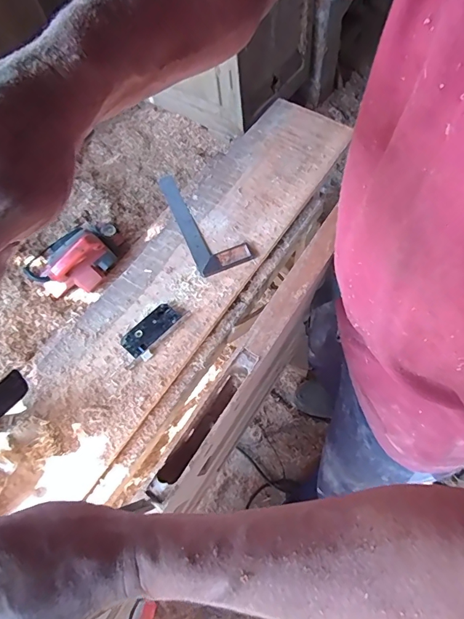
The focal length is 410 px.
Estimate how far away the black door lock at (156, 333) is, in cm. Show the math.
Edges: (130, 367), (189, 312)
Actual span: about 15.7 cm
Span in the image = sqrt((189 - 130)^2 + (367 - 312)^2) = 81 px
Distance from the camera = focal length * actual span / span in the image = 410 * 15.7 / 81 = 79.5 cm
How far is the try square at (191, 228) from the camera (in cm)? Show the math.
Edges: (159, 178), (252, 260)
Actual span: about 27.8 cm
Span in the image = sqrt((252 - 159)^2 + (260 - 178)^2) = 124 px
Distance from the camera = focal length * actual span / span in the image = 410 * 27.8 / 124 = 91.9 cm
